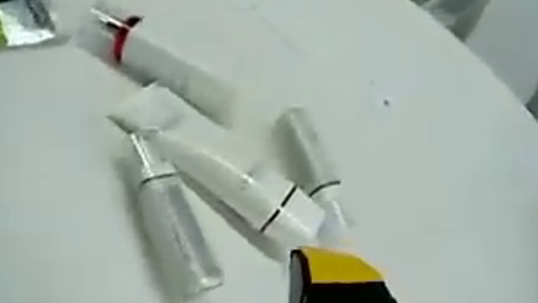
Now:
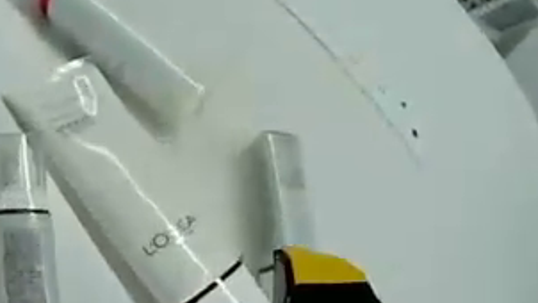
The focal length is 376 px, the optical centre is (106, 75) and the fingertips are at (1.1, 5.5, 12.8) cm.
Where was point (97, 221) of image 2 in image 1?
[199, 182]
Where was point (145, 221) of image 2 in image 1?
[229, 176]
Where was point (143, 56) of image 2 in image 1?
[199, 75]
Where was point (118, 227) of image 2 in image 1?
[215, 182]
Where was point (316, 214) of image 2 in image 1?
[332, 157]
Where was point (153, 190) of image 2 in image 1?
[228, 157]
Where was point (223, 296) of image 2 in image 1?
[286, 217]
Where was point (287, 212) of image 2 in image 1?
[314, 157]
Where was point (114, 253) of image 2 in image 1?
[215, 199]
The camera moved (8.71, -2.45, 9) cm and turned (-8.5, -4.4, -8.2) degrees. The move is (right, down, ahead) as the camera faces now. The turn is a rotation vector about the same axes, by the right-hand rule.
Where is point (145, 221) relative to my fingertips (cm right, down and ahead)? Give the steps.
Same point in image 1: (229, 176)
Lens distortion: too large to triangulate
Depth by eye ≈ 16.9 cm
Right of the camera ≈ 1.9 cm
Down from the camera ≈ 7.0 cm
Offset = (right, down, depth) - fingertips = (1.9, 7.0, 16.9) - (1.1, 5.5, 12.8) = (0.8, 1.5, 4.1) cm
Between the fingers? no
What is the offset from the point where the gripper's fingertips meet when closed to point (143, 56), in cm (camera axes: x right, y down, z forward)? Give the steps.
Same point in image 1: (199, 75)
Lens distortion: small
Without the rotation = (199, 75) rotated by (8.5, 4.4, 8.2) degrees = (234, 34)
Disparity in x = 234 - 143 = 91 px
Pixels from centre = 234 - 106 = 128 px
Depth = (focal length × move right - pixels from centre × move ahead) / disparity = (376 × 8.71 - 128 × 9) / 91 = (3274.96 - 1152) / 91 = 2122.96 / 91 = 23.3 cm
Right of the camera = (x - centre x) × depth / focal length = (143 - 106) × 23.3 / 376 = 2.3 cm
Down from the camera = (y - centre y) × depth / focal length = (56 - 75) × 23.3 / 376 = -1.2 cm
Offset = (right, down, depth) - fingertips = (2.3, -1.2, 23.3) - (1.1, 5.5, 12.8) = (1.2, -6.7, 10.5) cm
Between the fingers? no
